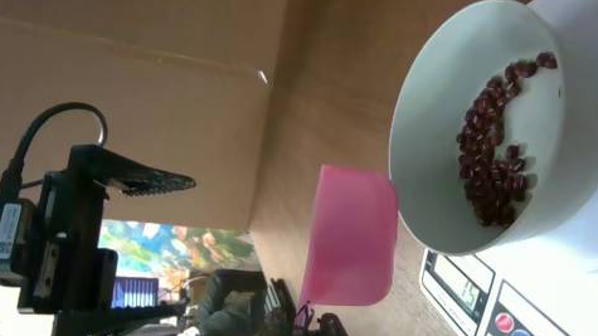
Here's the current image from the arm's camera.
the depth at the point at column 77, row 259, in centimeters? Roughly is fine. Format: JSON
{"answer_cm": 29}
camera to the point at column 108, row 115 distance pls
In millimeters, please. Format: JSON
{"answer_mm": 903}
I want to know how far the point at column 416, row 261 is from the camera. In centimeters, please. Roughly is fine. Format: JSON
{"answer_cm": 35}
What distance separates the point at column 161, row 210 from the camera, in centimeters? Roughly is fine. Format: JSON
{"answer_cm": 101}
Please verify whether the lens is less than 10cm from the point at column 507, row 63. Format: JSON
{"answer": false}
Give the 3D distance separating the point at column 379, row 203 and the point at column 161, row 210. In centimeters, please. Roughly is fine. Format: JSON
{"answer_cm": 96}
